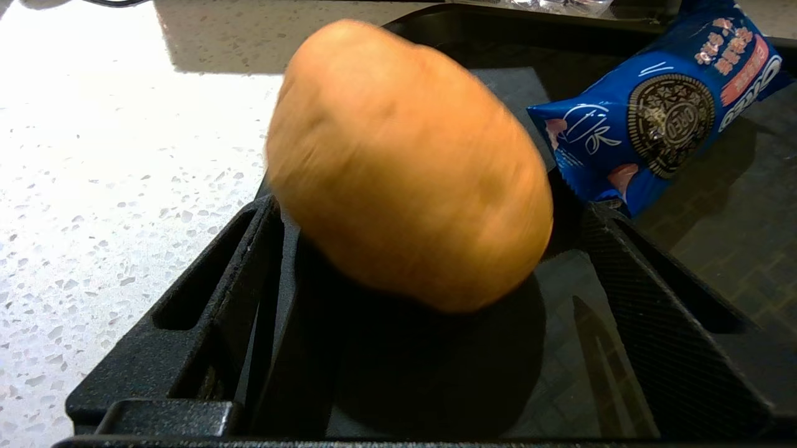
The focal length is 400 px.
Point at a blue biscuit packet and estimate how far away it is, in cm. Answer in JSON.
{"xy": [653, 125], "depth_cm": 13.0}
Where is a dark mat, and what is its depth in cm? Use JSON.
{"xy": [735, 205], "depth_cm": 16.0}
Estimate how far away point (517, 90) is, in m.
0.193
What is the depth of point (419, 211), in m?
0.095
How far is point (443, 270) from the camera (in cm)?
10.1
